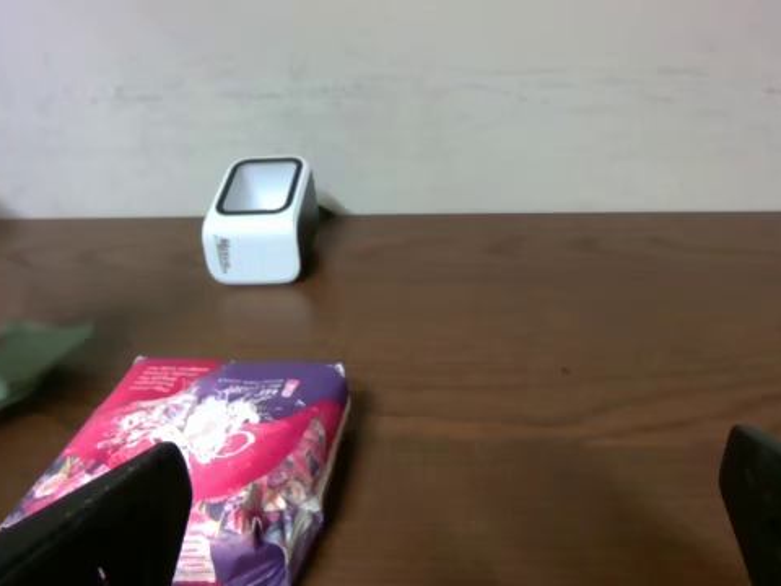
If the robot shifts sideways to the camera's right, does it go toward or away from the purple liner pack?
away from
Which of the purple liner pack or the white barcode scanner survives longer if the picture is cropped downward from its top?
the purple liner pack
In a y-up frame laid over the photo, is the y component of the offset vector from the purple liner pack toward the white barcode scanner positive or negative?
positive
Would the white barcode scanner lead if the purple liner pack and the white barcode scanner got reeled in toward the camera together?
no
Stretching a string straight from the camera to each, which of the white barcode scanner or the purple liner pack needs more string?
the white barcode scanner
